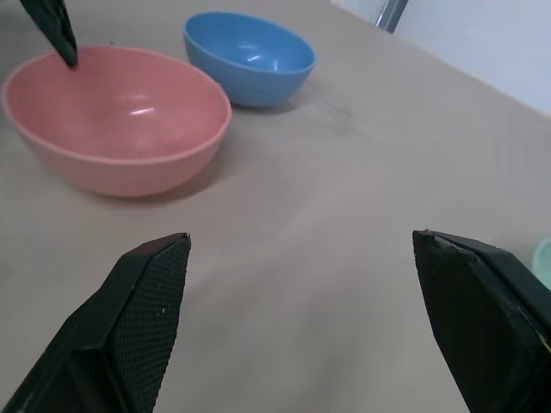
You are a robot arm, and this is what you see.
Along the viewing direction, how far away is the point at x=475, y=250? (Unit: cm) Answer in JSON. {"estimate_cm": 7.5}
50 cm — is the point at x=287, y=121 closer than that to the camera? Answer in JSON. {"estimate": true}
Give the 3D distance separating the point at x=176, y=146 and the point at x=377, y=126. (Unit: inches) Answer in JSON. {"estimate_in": 9.1}
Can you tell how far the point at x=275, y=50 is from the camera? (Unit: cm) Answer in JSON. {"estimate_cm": 37.2}
